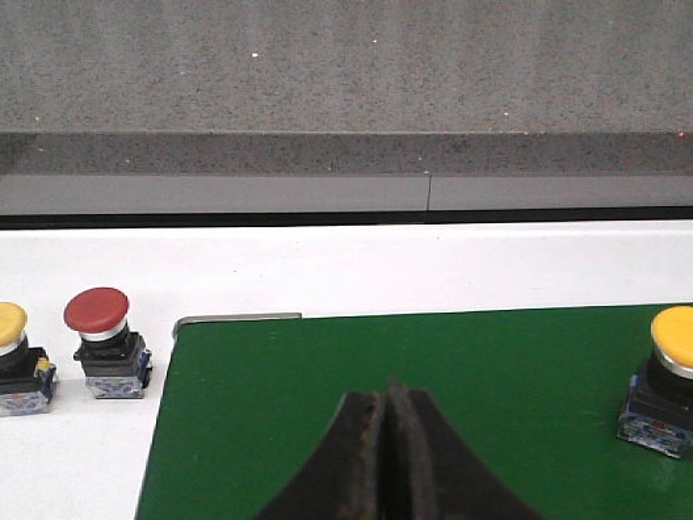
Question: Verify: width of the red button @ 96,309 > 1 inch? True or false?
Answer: true

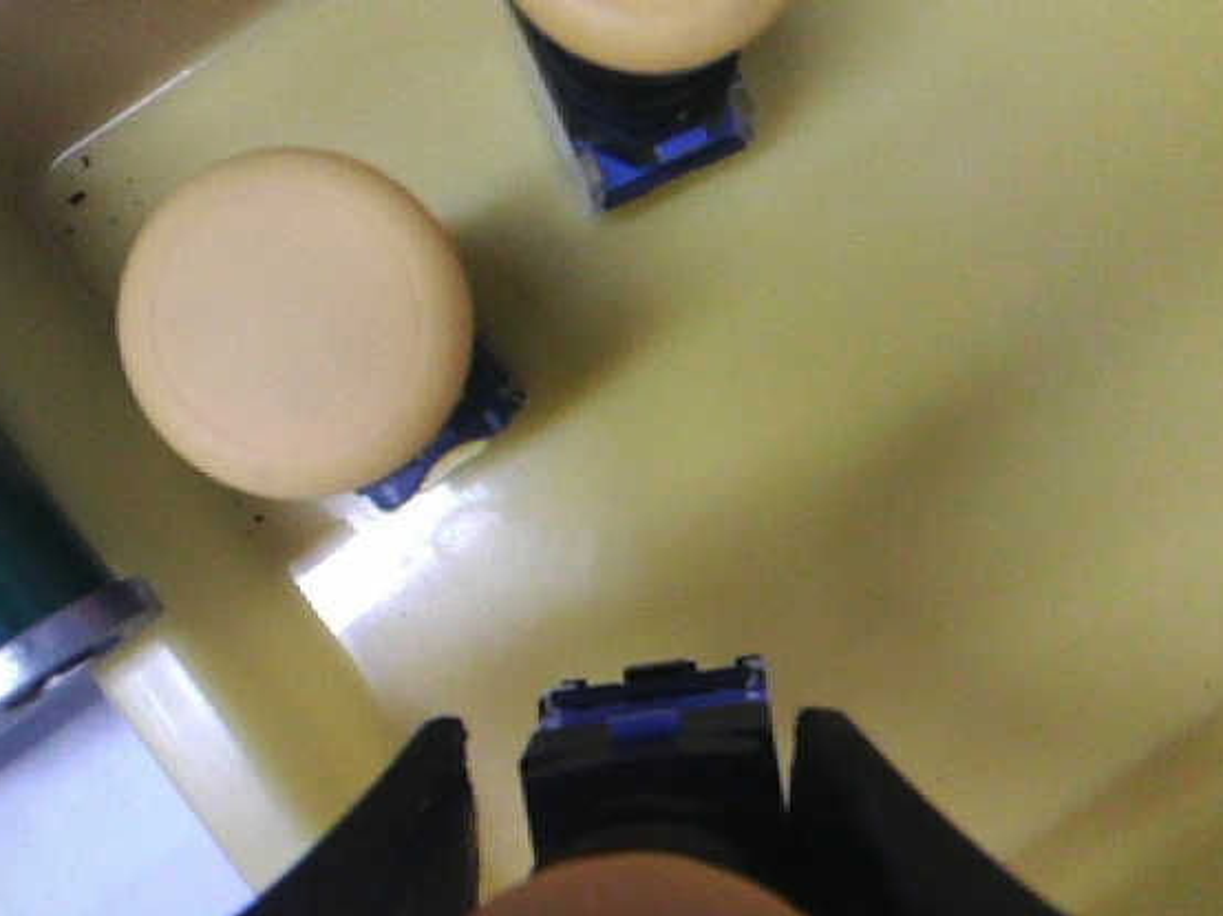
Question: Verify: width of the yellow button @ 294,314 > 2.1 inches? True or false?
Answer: false

